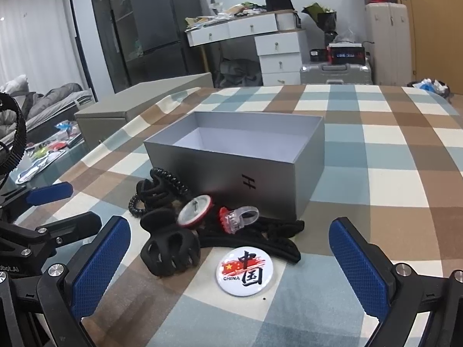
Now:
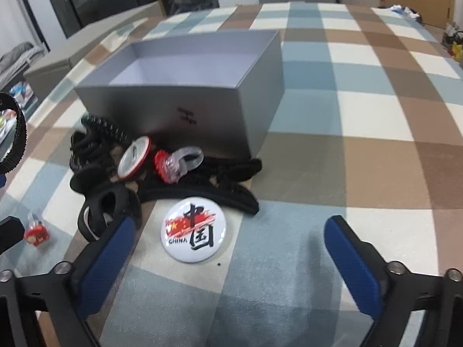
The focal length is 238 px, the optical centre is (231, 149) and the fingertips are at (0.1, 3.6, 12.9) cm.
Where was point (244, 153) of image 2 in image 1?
[291, 216]
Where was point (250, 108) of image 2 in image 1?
[300, 180]
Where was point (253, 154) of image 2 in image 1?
[297, 217]
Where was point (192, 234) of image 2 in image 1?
[244, 274]
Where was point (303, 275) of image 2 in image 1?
[332, 309]
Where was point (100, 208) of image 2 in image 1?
[168, 245]
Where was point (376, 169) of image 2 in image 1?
[396, 230]
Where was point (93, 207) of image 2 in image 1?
[160, 243]
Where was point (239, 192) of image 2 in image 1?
[286, 244]
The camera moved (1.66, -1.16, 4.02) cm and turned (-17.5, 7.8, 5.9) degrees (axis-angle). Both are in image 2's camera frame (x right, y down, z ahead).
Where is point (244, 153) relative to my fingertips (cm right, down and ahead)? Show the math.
Same point in image 1: (291, 216)
Lens distortion: too large to triangulate
Depth ≈ 16.6 cm
Right of the camera = (x − centre x) × depth ÷ focal length = (244 − 231) × 16.6 ÷ 238 = 0.9 cm
Down from the camera = (y − centre y) × depth ÷ focal length = (153 − 149) × 16.6 ÷ 238 = 0.3 cm
Offset = (right, down, depth) − fingertips = (0.9, 0.3, 16.6) − (0.1, 3.6, 12.9) = (0.8, -3.3, 3.7) cm
Between the fingers? no
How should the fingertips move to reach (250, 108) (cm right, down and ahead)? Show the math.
Same point in image 1: (300, 180)
Lens distortion: too large to triangulate
Depth ≈ 14.7 cm
Right of the camera = (x − centre x) × depth ÷ focal length = (250 − 231) × 14.7 ÷ 238 = 1.2 cm
Down from the camera = (y − centre y) × depth ÷ focal length = (108 − 149) × 14.7 ÷ 238 = -2.5 cm
Offset = (right, down, depth) − fingertips = (1.2, -2.5, 14.7) − (0.1, 3.6, 12.9) = (1.1, -6.1, 1.8) cm
Between the fingers? no
